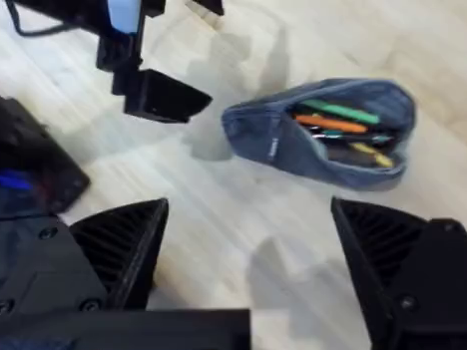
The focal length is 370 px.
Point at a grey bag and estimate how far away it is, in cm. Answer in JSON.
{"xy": [267, 138], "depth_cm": 44.3}
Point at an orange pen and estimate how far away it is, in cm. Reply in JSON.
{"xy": [314, 120], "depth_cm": 43.9}
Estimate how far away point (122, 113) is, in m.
0.545
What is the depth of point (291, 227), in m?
0.476
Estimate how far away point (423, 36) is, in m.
0.485
